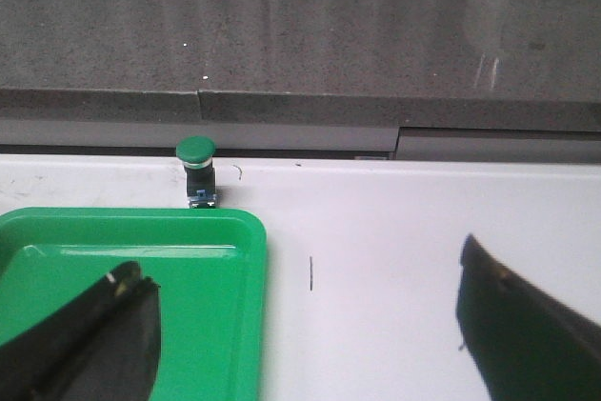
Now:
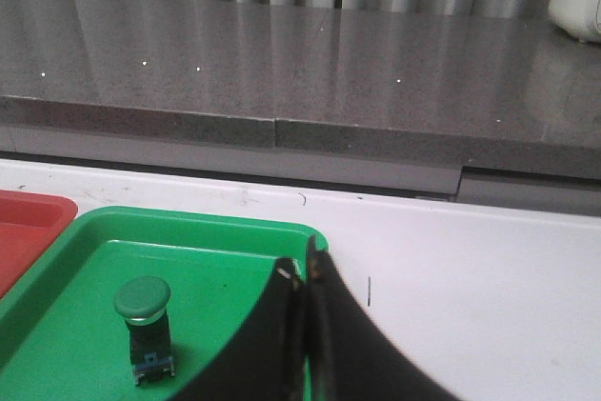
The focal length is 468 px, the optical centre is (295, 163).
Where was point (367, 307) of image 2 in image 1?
[309, 292]
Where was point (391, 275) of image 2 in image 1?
[332, 253]
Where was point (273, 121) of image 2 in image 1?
[196, 94]
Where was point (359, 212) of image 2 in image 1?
[298, 182]
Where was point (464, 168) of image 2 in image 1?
[401, 128]
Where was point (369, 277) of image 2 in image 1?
[310, 257]
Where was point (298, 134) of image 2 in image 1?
[226, 106]
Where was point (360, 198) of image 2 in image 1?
[299, 165]
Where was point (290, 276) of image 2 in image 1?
on the gripper
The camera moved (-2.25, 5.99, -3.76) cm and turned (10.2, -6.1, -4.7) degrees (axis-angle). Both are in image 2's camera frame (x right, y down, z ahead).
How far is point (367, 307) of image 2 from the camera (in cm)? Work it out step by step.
In image 1: (309, 292)
Lens distortion: small
Corrected for the turn = (309, 292) rotated by (-10.2, 6.1, 4.7) degrees = (347, 392)
Parallax in y = 392 − 307 = 85 px
Pixels from centre = 392 − 163 = 229 px
Depth = (focal length × move down − pixels from centre × move ahead) ÷ parallax = (468 × 5.99 − 229 × (-3.76)) ÷ 85 = (2803.32 − (-861.04)) ÷ 85 = 3664.36 ÷ 85 = 43.1 cm
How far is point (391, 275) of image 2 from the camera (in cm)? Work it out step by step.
In image 1: (332, 253)
Lens distortion: small
Corrected for the turn = (332, 253) rotated by (-10.2, 6.1, 4.7) degrees = (375, 350)
Parallax in y = 350 − 275 = 75 px
Pixels from centre = 350 − 163 = 187 px
Depth = (focal length × move down − pixels from centre × move ahead) ÷ parallax = (468 × 5.99 − 187 × (-3.76)) ÷ 75 = (2803.32 − (-703.12)) ÷ 75 = 3506.44 ÷ 75 = 46.8 cm
